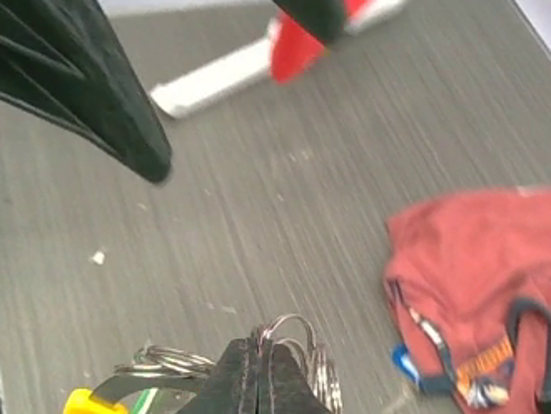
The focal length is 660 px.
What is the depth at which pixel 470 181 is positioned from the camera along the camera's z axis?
2.355 feet

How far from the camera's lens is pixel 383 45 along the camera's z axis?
0.826 metres

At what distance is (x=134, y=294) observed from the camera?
57.7 centimetres

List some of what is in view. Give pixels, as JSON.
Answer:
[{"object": "keyring", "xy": [294, 343]}]

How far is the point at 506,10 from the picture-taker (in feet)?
2.986

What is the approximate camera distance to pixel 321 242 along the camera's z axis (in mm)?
640

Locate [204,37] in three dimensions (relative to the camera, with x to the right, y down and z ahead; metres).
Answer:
(-0.083, -0.195, 0.787)

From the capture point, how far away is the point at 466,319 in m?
0.574

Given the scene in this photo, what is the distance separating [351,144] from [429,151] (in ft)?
0.291

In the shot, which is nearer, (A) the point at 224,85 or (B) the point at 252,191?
(B) the point at 252,191

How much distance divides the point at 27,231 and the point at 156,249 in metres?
0.118

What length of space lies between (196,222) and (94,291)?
0.388ft

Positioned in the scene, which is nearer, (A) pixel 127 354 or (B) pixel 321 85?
(A) pixel 127 354

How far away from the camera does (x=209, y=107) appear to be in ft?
2.368

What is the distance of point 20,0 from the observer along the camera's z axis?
0.603ft

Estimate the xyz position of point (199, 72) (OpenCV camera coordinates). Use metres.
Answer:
(-0.081, -0.142, 0.720)

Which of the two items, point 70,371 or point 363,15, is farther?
point 363,15

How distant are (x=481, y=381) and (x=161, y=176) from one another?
0.432m
